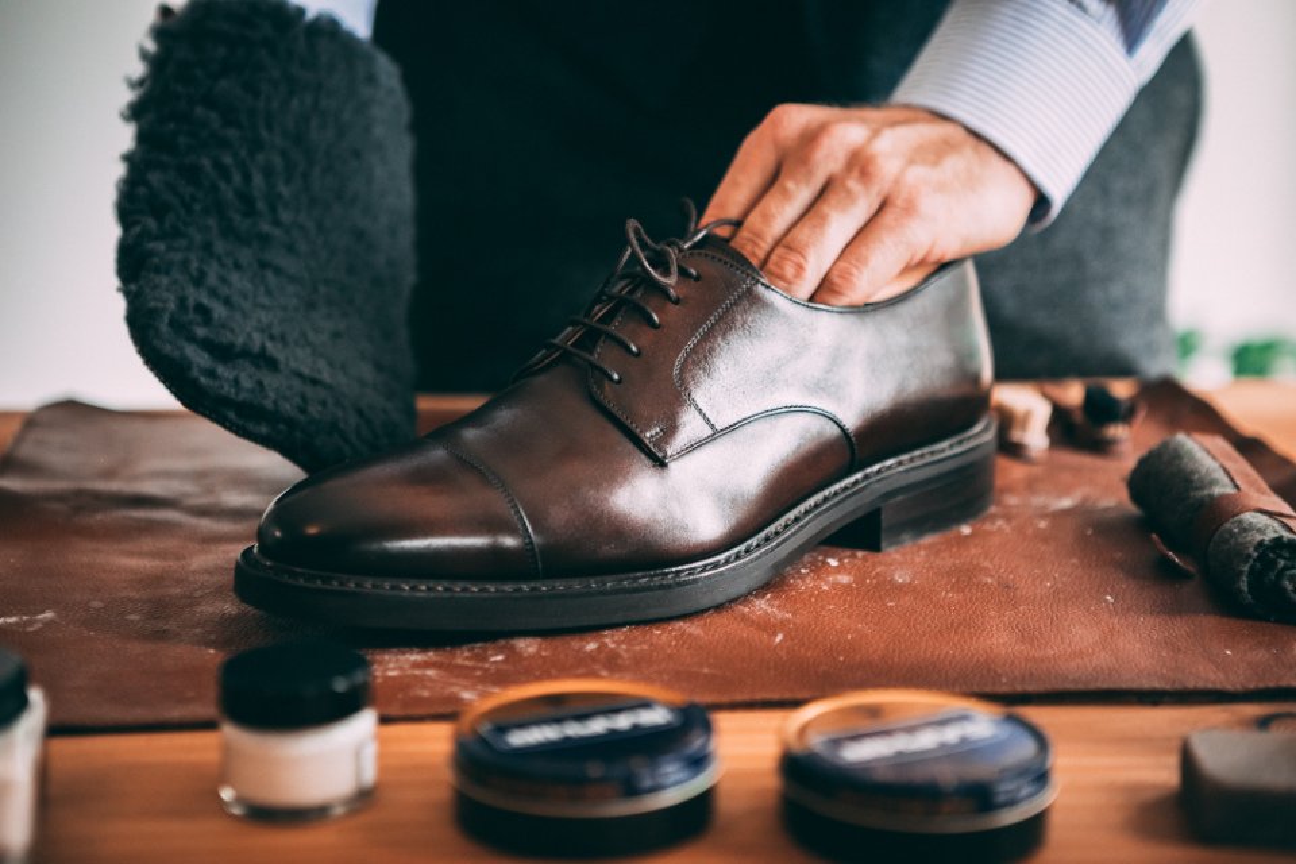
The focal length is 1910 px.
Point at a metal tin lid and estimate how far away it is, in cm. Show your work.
Position in the image: (917, 763)
Opposite edges: (785, 752), (1049, 774)
Size in the image = √((1049 - 785)² + (774 - 752)²) = 265 px
Actual size ≈ 7.4 cm
Depth = focal length × actual size / size in the image = 1910 × 7.4 / 265 = 53.3 cm
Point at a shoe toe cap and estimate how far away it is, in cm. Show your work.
Position in the image: (402, 520)
Opposite edges: (262, 520), (524, 523)
Size in the image = √((524 - 262)² + (523 - 520)²) = 262 px
Actual size ≈ 9.2 cm
Depth = focal length × actual size / size in the image = 1910 × 9.2 / 262 = 67.1 cm
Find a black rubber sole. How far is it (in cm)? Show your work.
Position in the image: (650, 593)
Opposite edges: (250, 604), (990, 496)
Size in the image = √((990 - 250)² + (604 - 496)²) = 748 px
Actual size ≈ 27.4 cm
Depth = focal length × actual size / size in the image = 1910 × 27.4 / 748 = 70.0 cm
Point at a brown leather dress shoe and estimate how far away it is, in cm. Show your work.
Position in the image: (656, 458)
Opposite edges: (235, 582), (986, 355)
Size in the image = √((986 - 235)² + (582 - 355)²) = 785 px
Actual size ≈ 29.6 cm
Depth = focal length × actual size / size in the image = 1910 × 29.6 / 785 = 72.0 cm
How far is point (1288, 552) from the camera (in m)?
0.70
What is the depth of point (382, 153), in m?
0.96
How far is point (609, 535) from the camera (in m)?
0.69
